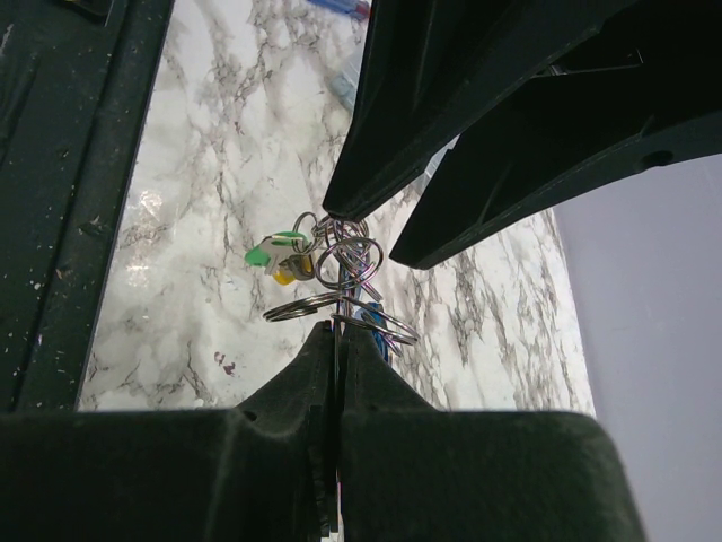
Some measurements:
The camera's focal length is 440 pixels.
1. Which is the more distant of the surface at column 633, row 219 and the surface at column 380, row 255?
The surface at column 633, row 219.
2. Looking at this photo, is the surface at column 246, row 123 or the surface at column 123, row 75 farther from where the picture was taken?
The surface at column 246, row 123.
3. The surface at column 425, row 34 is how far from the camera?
About 110 mm.
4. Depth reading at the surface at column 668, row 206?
About 701 mm.
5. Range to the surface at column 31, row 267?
About 271 mm.
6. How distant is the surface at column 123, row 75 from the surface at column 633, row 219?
About 757 mm.
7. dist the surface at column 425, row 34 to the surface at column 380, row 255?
About 225 mm.
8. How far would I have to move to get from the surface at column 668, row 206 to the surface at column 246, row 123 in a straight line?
About 663 mm.
